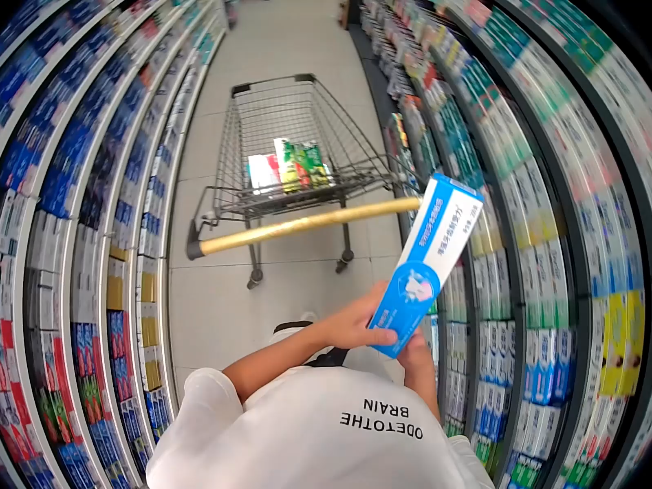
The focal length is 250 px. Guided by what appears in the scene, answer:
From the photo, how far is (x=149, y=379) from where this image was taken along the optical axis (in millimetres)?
887

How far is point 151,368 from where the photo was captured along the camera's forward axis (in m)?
0.935

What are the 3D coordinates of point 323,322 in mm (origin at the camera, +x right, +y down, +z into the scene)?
(-3, 107, 332)

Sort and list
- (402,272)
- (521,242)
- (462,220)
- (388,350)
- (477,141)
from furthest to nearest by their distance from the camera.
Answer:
(477,141)
(521,242)
(388,350)
(402,272)
(462,220)

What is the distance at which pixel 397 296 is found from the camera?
0.258 m

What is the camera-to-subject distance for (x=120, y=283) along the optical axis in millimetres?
854

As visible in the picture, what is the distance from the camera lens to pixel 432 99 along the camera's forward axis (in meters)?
1.021

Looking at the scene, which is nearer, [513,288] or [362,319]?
[362,319]

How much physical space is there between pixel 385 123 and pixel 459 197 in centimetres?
158.8

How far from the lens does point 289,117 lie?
1.111 meters

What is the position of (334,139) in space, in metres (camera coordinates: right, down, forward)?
(0.036, -0.422, 0.946)

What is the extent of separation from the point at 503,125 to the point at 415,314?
74.7cm

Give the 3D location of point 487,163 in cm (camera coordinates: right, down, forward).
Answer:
(56.8, -28.9, 71.4)

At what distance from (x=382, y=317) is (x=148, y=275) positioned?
4.221 feet

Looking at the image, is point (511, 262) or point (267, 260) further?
point (267, 260)

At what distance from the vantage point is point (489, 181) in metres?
0.731

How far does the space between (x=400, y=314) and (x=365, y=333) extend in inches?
2.09

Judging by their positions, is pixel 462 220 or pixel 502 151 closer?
pixel 462 220

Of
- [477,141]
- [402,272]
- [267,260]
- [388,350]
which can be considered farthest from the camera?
[267,260]

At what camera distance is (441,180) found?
0.637ft

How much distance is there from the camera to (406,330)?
271 millimetres

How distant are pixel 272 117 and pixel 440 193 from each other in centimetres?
113.3

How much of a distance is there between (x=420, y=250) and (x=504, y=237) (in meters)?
0.674
